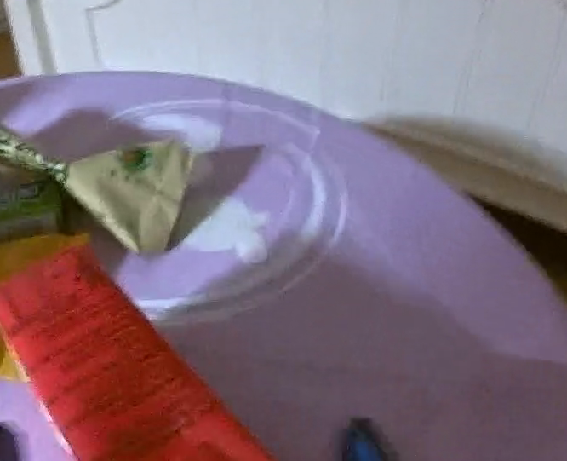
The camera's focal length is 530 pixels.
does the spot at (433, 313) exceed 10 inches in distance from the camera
No.
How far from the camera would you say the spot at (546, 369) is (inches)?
Estimated at 6.5 inches.
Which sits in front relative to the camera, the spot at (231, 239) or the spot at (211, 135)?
Pretty sure it's the spot at (231, 239).
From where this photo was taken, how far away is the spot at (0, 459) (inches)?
Roughly 3.4 inches.
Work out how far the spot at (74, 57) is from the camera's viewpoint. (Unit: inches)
The camera is 46.3 inches from the spot at (74, 57).
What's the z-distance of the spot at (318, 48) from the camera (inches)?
That's 37.1 inches.
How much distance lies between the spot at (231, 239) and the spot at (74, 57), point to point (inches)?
I'd say 45.8 inches.
